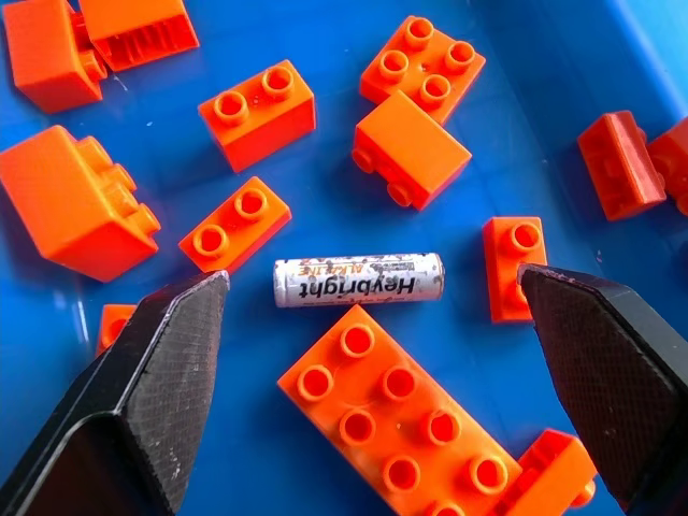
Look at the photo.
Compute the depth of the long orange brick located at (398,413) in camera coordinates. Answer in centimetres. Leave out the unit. 11.2
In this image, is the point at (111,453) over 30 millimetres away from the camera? yes
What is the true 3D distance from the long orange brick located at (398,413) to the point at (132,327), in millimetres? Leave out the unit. 72
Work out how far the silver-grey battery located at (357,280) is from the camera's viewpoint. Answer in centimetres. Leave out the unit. 12.0
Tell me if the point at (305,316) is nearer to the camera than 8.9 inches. yes
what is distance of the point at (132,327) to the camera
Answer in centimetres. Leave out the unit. 6.8
